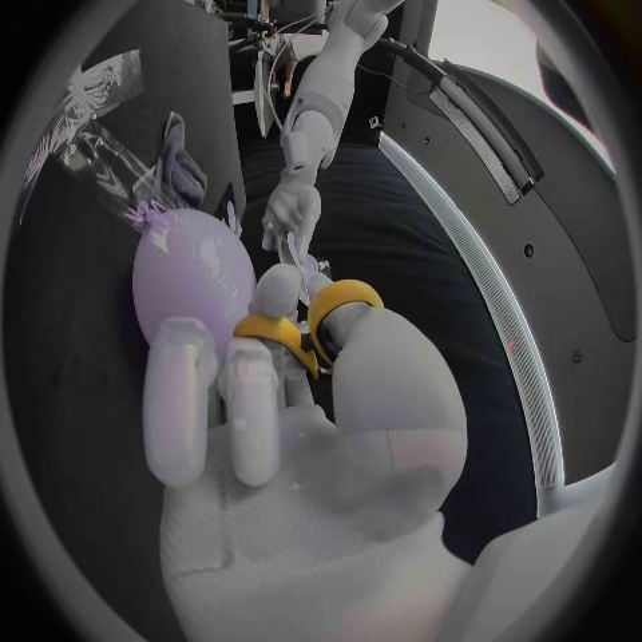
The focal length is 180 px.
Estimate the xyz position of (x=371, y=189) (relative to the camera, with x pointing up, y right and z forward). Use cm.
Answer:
(105.0, 54.6, 159.3)

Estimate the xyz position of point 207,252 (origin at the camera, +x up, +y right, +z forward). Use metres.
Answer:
(0.054, -0.109, 0.156)

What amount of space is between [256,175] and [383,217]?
4.327ft

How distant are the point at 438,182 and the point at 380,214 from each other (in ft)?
2.551

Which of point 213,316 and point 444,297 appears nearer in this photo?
point 213,316

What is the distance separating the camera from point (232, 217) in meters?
0.537

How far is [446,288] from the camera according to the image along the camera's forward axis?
1.097m

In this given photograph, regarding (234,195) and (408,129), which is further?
(408,129)

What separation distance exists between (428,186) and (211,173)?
203.6cm

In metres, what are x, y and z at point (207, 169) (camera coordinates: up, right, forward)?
(0.303, -0.275, 0.345)

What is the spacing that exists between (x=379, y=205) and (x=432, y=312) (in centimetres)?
94.1

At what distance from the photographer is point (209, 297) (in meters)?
0.154

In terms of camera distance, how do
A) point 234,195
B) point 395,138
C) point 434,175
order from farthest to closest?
point 395,138
point 434,175
point 234,195

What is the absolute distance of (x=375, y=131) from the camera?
2.159 m

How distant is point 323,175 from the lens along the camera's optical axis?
162.3 centimetres

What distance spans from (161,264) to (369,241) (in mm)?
1279

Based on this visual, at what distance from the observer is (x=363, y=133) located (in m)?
2.191

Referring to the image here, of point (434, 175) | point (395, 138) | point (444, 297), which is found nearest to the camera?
point (444, 297)

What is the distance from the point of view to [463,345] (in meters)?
0.894

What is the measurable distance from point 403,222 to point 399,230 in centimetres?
13.7

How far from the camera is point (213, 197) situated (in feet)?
1.304

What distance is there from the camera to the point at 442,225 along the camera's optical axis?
56.84 inches

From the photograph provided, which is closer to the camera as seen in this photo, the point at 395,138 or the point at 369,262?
the point at 369,262
